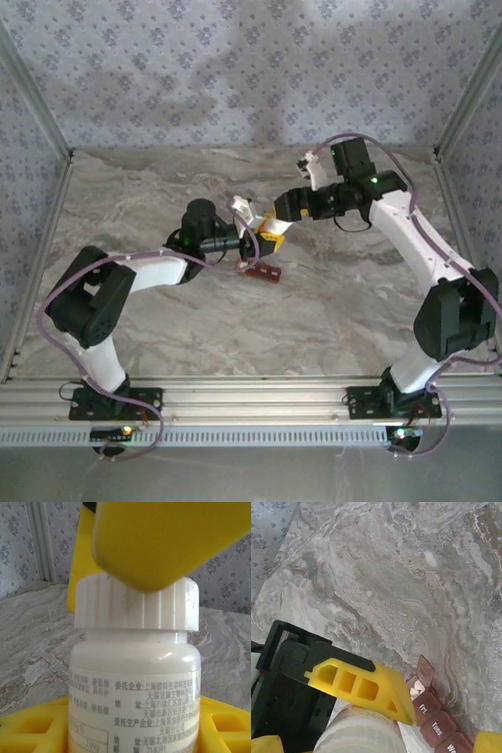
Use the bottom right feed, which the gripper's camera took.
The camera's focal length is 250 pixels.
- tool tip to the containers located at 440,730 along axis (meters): 0.144
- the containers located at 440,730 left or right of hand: right
